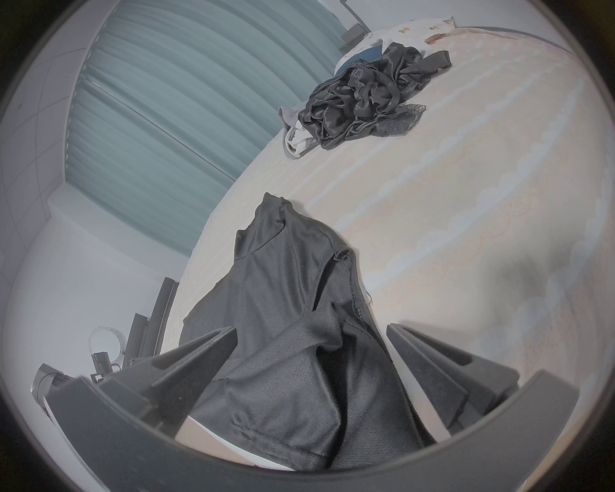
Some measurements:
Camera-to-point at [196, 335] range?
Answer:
327 mm
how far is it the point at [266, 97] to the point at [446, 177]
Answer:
1572 mm
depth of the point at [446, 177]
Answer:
113 mm
